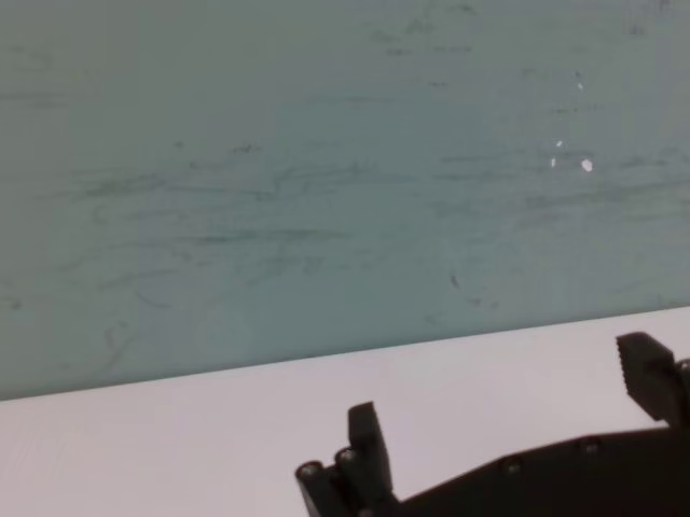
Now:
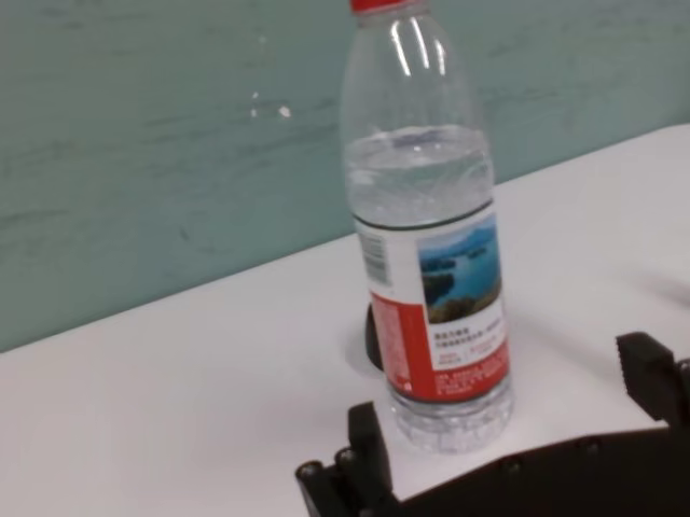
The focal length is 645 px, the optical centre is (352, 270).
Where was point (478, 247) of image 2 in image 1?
out of view
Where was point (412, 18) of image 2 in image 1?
out of view
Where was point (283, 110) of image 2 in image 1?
[585, 163]
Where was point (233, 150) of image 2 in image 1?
[522, 199]
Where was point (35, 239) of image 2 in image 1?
[313, 260]
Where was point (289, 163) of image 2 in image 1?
[580, 222]
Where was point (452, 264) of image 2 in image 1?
out of view
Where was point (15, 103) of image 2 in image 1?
[327, 124]
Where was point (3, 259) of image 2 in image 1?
[281, 274]
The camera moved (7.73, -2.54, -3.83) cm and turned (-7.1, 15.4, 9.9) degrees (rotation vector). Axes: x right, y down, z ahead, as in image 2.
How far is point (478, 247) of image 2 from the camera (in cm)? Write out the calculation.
Match in image 1: out of view, so can't triangulate
Depth ≈ 27.2 cm
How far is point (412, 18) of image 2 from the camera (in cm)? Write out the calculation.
Match in image 1: out of view, so can't triangulate
Depth ≈ 25.2 cm
